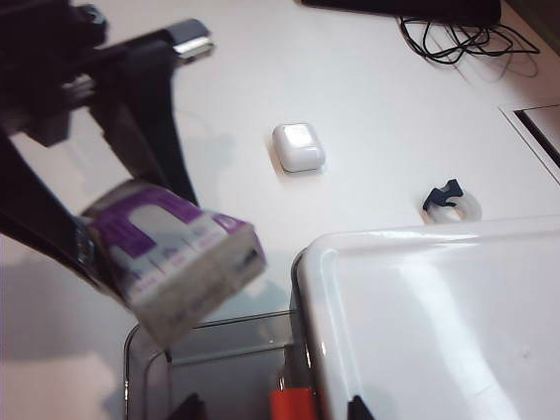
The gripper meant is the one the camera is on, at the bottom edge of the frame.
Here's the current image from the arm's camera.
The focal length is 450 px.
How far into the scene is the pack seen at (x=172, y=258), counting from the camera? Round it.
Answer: 16 cm
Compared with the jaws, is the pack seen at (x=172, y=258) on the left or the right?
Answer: Left
